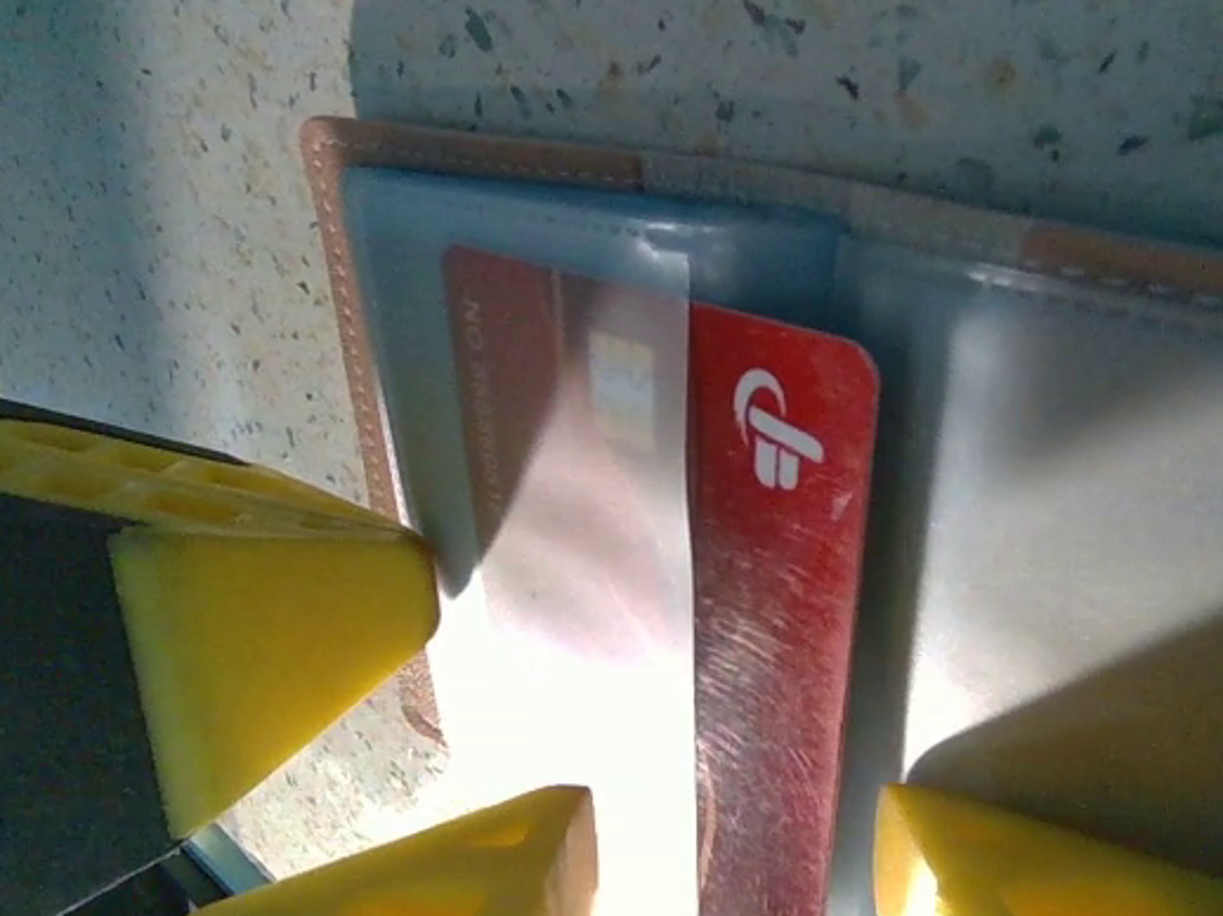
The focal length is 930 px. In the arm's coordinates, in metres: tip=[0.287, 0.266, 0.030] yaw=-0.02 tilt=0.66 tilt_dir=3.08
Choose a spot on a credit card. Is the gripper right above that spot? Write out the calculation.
Credit card: pixel (777, 692)
Going straight down, the gripper lands at: (783, 784)
Offset right in the image ≈ 0.000 m
Offset up in the image ≈ 0.012 m
Image right, in the arm's axes = (cos(yaw), sin(yaw)) = (cos(-0.02), sin(-0.02)) = (1.000, -0.020)
Image up, in the arm's axes = (-sin(yaw), cos(yaw)) = (0.020, 1.000)
Move = offset right * image right + offset up * image up = 0.000 * (1.000, -0.020) + 0.012 * (0.020, 1.000) = (0.000, 0.012) m
Target = tip + move = (0.287, 0.266) + (0.000, 0.012) = (0.287, 0.278) m
Distance to move = sqrt(0.000^2 + 0.012^2) = 0.012 m
Lined up (within 0.02 m)? 0.012 < 0.02, so yes
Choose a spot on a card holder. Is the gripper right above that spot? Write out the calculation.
Card holder: pixel (1141, 506)
Going straight down, the gripper lands at: (783, 784)
Offset right in the image ≈ 0.028 m
Offset up in the image ≈ 0.040 m
Image right, in the arm's axes = (cos(yaw), sin(yaw)) = (cos(-0.02), sin(-0.02)) = (1.000, -0.020)
Image up, in the arm's axes = (-sin(yaw), cos(yaw)) = (0.020, 1.000)
Move = offset right * image right + offset up * image up = 0.028 * (1.000, -0.020) + 0.040 * (0.020, 1.000) = (0.029, 0.039) m
Target = tip + move = (0.287, 0.266) + (0.029, 0.039) = (0.316, 0.305) m
Distance to move = sqrt(0.029^2 + 0.039^2) = 0.049 m
Lined up (within 0.02 m)? 0.049 >= 0.02, so no
